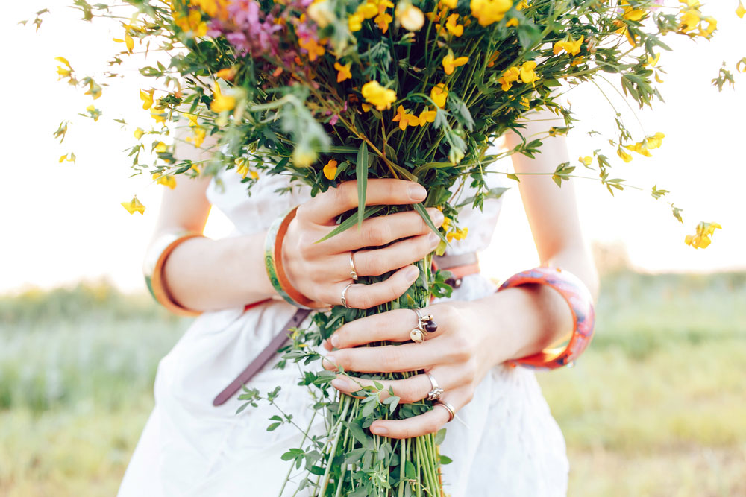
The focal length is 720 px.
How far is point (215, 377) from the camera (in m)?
0.59
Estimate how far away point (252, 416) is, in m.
0.56
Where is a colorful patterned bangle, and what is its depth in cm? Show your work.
Location: (577, 311)
Edge pixels: (555, 267), (564, 365)
Apparent size = sqrt((564 - 555)**2 + (365 - 267)**2) = 98 px
Actual size ~ 7.8 cm
Distance from the camera = focal length * actual size / apparent size = 720 * 7.8 / 98 = 57.3 cm
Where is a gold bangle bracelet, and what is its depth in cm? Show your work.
Location: (157, 270)
Edge pixels: (163, 234), (166, 308)
Apparent size = sqrt((166 - 163)**2 + (308 - 234)**2) = 74 px
Actual size ~ 6.5 cm
Distance from the camera = focal length * actual size / apparent size = 720 * 6.5 / 74 = 63.2 cm
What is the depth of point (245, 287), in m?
0.59
